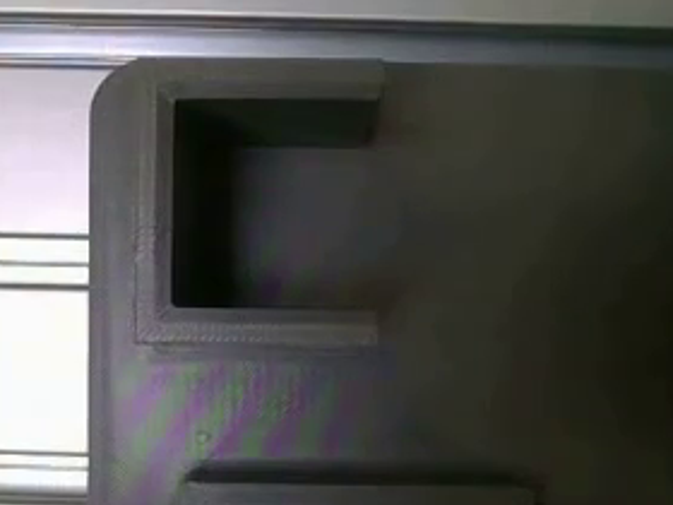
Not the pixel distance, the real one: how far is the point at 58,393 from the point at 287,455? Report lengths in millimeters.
about 43 millimeters

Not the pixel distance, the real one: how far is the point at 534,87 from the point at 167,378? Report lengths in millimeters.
about 81 millimeters

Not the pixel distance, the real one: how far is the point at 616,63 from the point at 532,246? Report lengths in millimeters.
about 38 millimeters

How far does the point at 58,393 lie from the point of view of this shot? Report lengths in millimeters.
about 169 millimeters

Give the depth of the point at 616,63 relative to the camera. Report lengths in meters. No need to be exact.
about 0.18 meters

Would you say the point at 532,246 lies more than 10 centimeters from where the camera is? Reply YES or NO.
YES

